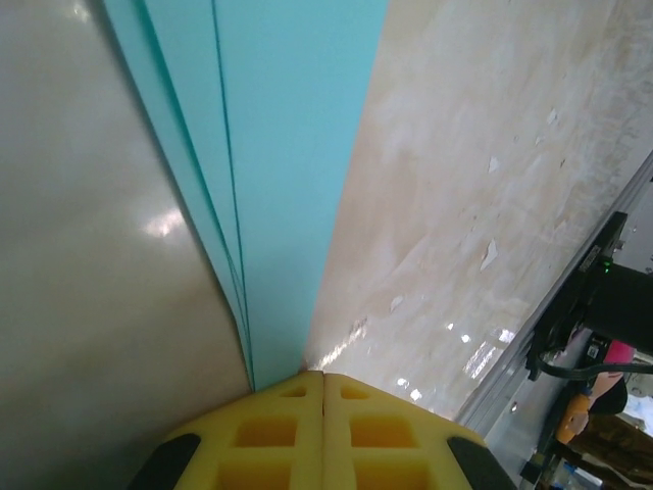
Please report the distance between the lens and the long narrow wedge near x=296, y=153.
I'd estimate 6.4 centimeters.
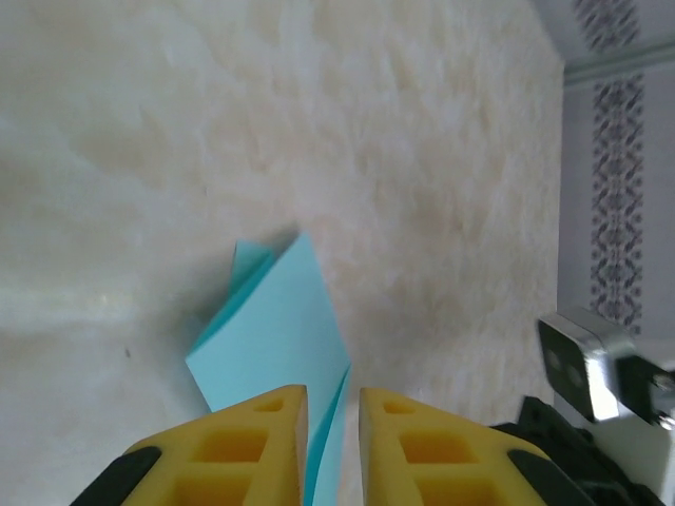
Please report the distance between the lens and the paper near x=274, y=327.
I'd estimate 19.7 centimeters.
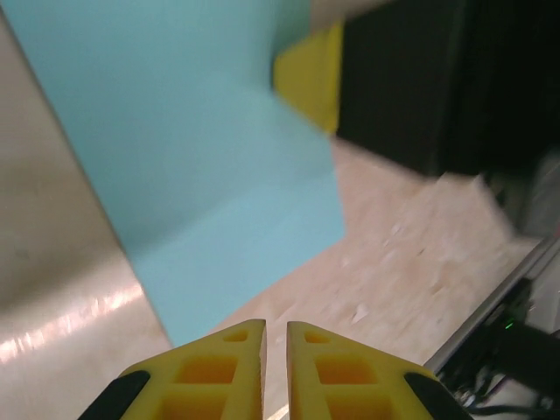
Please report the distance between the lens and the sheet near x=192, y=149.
I'd estimate 12.2 centimeters.
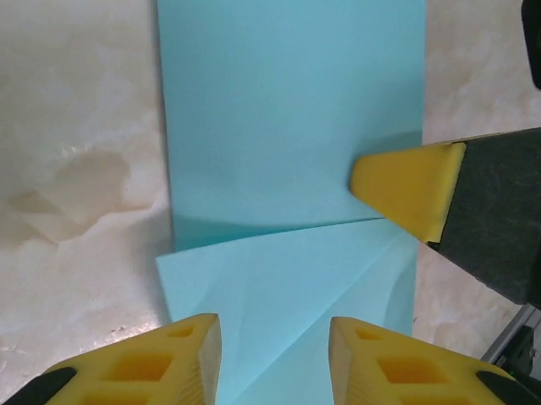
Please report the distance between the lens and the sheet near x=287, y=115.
I'd estimate 17.0 centimeters.
